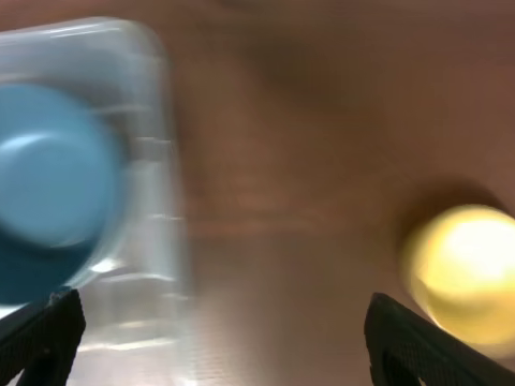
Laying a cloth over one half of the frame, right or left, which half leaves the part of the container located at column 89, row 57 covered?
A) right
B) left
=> B) left
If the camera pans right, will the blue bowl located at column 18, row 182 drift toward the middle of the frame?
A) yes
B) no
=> B) no
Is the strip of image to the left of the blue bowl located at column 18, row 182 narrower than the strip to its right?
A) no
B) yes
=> B) yes
